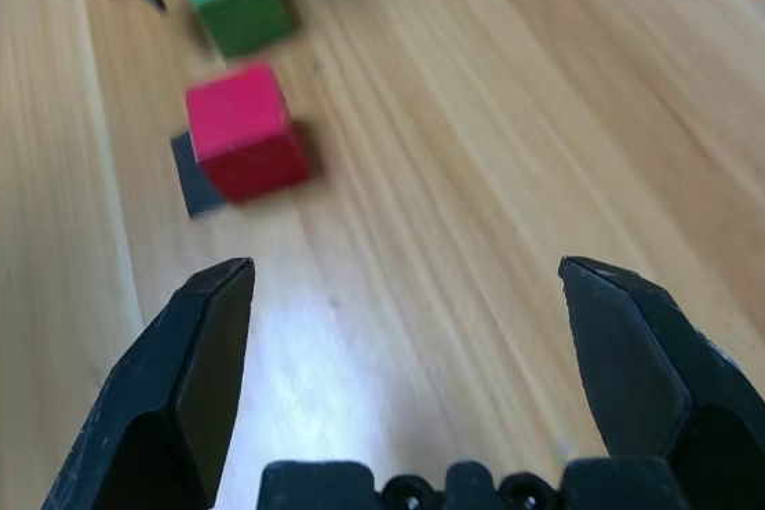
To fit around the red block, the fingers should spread 40 millimetres.
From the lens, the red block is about 211 millimetres away.
